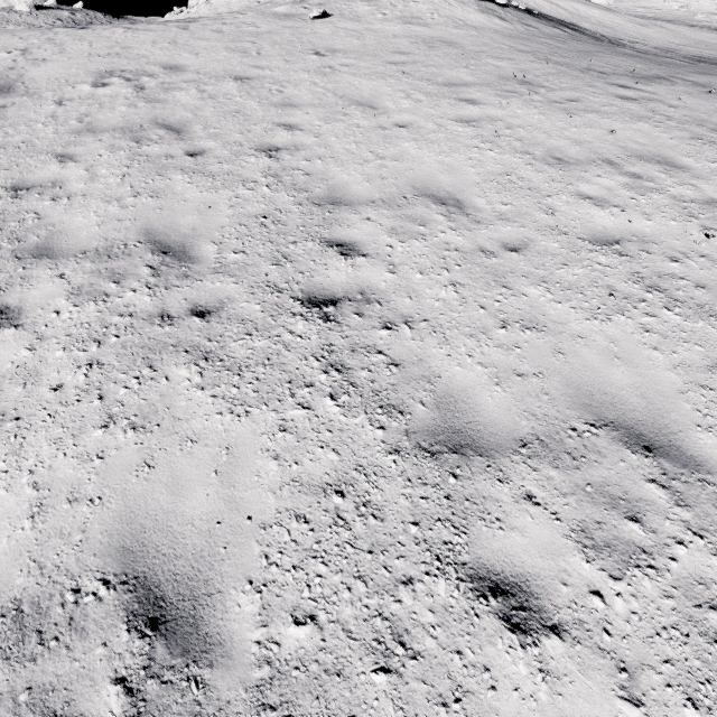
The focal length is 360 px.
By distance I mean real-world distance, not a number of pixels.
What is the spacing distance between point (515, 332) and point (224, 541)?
348cm

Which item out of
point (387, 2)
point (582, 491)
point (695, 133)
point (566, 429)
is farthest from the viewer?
point (387, 2)

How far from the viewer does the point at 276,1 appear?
1788 cm

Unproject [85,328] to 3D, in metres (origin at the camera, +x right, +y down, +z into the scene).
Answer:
(-3.03, -0.33, 3.99)

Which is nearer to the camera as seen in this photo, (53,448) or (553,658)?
(553,658)

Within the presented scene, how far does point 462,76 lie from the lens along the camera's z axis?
9.08 metres

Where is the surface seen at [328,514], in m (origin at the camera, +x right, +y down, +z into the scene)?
(-0.23, 1.22, 2.81)

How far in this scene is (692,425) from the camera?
132 inches

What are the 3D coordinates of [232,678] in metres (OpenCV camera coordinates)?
(-0.78, 1.98, 2.22)

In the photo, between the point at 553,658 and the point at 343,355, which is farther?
the point at 343,355

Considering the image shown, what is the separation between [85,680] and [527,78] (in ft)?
41.6

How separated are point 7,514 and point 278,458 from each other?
211 cm

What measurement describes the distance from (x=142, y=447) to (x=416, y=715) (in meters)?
2.78

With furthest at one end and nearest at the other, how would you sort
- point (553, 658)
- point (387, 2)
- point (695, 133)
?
point (387, 2)
point (695, 133)
point (553, 658)

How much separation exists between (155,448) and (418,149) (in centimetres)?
654

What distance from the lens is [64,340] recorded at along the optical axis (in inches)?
153

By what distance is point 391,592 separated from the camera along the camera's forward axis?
8.22 feet

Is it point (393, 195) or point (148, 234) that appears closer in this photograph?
point (148, 234)

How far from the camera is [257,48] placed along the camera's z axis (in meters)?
10.9

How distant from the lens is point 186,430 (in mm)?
3227

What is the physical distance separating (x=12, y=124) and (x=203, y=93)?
3.97m

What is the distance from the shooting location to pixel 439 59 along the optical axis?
32.8ft

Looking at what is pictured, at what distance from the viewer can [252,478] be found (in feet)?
9.75
